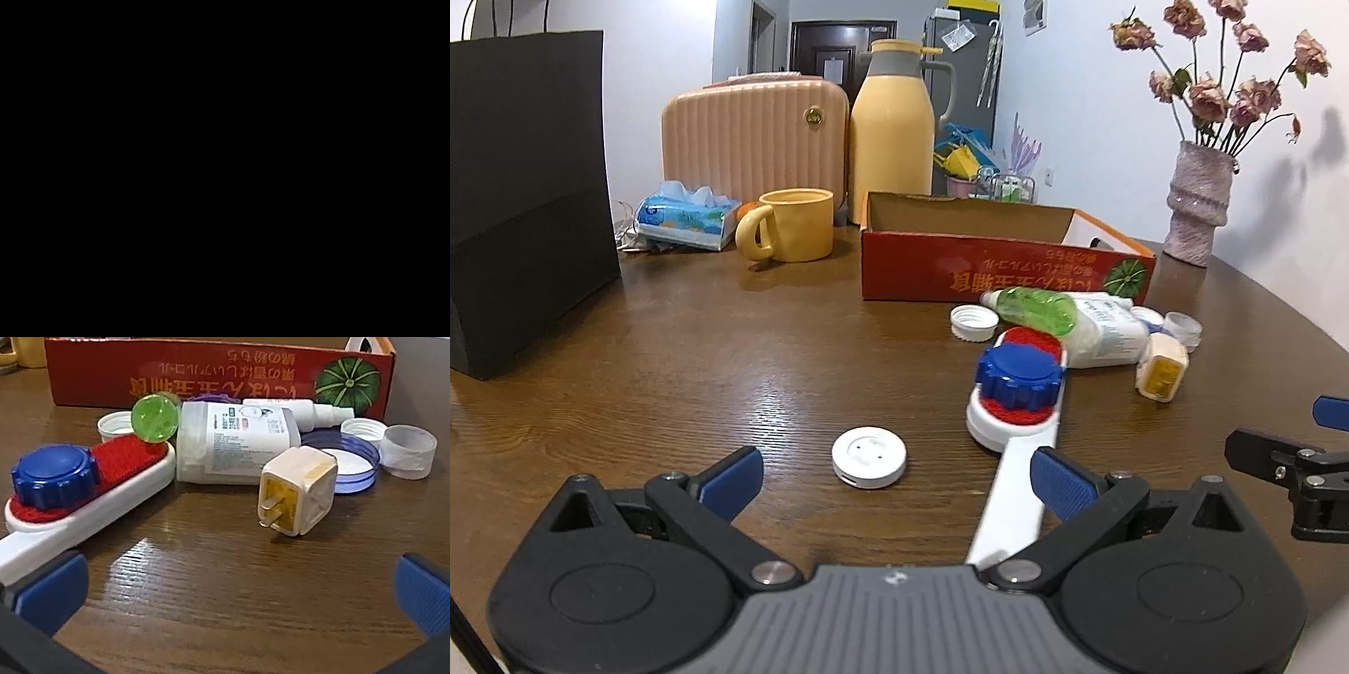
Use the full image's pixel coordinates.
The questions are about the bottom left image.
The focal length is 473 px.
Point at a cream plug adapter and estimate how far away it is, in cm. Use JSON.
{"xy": [296, 488], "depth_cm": 26.6}
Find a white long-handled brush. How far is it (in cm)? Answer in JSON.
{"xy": [65, 527], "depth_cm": 24.5}
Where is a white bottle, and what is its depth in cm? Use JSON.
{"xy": [236, 447], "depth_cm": 30.8}
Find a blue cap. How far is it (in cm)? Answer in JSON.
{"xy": [55, 476], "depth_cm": 24.8}
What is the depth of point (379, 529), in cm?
29.1
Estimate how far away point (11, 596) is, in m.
0.09
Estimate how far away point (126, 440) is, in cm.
32.6
